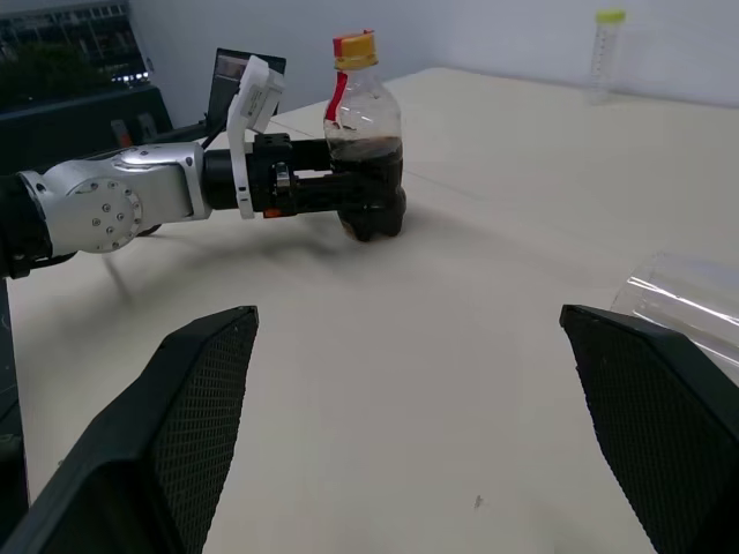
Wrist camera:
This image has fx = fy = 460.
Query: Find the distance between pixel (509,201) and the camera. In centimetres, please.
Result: 42.1 centimeters
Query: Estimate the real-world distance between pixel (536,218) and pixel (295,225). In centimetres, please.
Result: 21.7 centimeters
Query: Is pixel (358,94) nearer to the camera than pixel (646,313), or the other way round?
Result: Pixel (646,313)
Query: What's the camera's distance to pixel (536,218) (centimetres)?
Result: 39.1 centimeters
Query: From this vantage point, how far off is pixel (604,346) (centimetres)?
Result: 8.5 centimeters
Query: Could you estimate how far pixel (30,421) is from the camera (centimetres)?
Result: 28.2 centimeters
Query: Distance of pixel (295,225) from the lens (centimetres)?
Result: 43.2 centimeters
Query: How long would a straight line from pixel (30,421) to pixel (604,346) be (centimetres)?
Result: 32.9 centimeters
